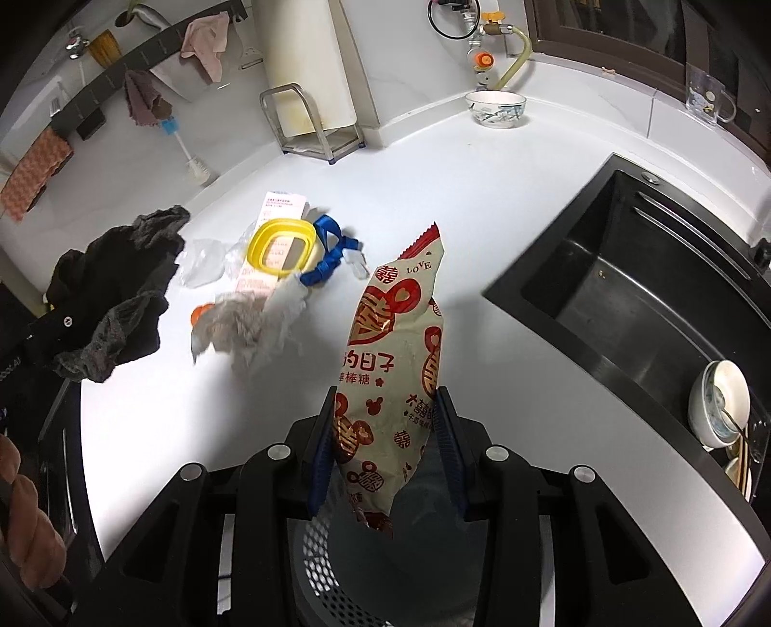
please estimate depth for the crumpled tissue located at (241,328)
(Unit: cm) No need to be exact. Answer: 24 cm.
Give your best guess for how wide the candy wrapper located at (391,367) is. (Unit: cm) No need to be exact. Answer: 4 cm.
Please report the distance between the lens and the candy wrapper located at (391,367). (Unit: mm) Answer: 107 mm.
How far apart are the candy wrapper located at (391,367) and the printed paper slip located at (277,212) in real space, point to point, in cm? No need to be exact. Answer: 29 cm.
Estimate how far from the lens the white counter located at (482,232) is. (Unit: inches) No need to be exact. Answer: 11 in.
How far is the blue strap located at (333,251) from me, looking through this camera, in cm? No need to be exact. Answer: 30 cm.
